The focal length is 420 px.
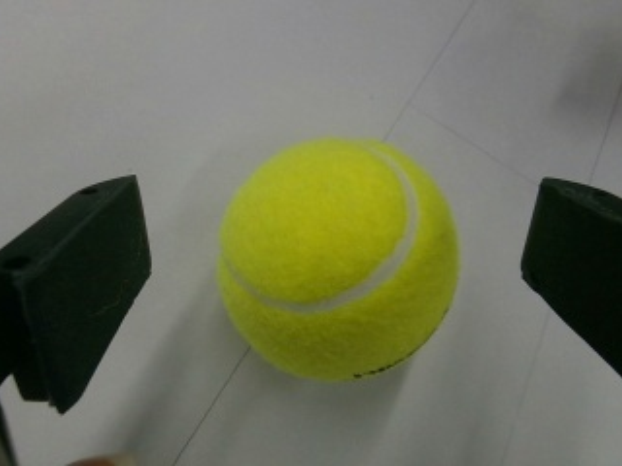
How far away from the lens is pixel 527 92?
8.48 inches

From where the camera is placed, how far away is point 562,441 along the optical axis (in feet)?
0.486

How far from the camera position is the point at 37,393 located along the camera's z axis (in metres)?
0.063

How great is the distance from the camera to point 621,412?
0.516 feet

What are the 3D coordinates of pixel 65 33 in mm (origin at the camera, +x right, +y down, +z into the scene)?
(-99, -80, 168)

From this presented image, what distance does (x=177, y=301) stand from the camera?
0.138 m

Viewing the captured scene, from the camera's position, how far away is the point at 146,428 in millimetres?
122

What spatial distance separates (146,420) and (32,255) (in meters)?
0.079

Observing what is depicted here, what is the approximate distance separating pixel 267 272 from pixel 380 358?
1.30 inches

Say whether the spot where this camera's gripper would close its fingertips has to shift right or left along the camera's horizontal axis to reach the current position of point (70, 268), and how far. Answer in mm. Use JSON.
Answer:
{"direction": "left", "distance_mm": 43}

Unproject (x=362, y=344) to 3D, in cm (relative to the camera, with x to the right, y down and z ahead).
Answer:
(1.1, 2.5, 9.4)

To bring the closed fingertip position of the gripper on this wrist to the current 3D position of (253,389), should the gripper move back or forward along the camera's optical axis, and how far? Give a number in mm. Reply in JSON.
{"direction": "forward", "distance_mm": 25}

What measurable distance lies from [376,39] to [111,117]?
0.418 ft

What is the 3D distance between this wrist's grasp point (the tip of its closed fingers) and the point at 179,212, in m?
0.066

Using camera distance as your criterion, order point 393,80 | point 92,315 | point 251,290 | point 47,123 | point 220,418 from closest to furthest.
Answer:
point 92,315 < point 251,290 < point 220,418 < point 47,123 < point 393,80

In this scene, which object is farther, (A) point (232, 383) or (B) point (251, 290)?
(A) point (232, 383)

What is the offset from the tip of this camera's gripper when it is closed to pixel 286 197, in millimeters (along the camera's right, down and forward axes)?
(-10, -4, -13)

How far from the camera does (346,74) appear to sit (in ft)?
0.631

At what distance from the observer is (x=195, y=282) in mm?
142

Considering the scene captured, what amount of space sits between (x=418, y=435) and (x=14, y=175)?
0.529 feet

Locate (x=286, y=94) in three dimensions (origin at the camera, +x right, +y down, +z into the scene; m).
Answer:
(-0.010, -0.059, 0.180)

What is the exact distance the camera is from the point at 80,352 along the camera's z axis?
69 millimetres

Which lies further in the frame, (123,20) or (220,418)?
(123,20)

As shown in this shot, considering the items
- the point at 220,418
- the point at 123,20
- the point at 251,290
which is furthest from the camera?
the point at 123,20

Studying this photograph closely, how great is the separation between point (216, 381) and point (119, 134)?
96 millimetres

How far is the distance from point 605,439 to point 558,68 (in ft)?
0.601

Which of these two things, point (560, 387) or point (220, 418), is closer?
point (220, 418)
